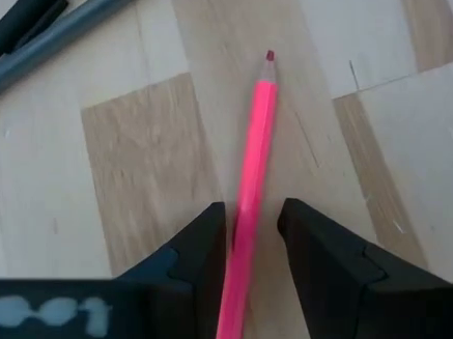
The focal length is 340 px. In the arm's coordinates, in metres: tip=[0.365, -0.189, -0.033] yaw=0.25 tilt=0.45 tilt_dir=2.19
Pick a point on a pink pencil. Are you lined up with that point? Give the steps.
Pink pencil: pixel (250, 177)
Where the gripper would land: (260, 217)
Offset right in the image ≈ 0.000 m
Offset up in the image ≈ 0.012 m
Image right, in the arm's axes = (cos(yaw), sin(yaw)) = (cos(0.25), sin(0.25)) = (0.969, 0.247)
Image up, in the arm's axes = (-sin(yaw), cos(yaw)) = (-0.247, 0.969)
Move = offset right × image right + offset up × image up = 0.000 × (0.969, 0.247) + 0.012 × (-0.247, 0.969) = (-0.003, 0.012) m
Goal = tip + move = (0.365, -0.189) + (-0.003, 0.012) = (0.362, -0.177) m
Distance to move = √((-0.003)² + 0.012²) = 0.012 m
Lined up (within 0.02 m)? 0.012 < 0.02, so yes
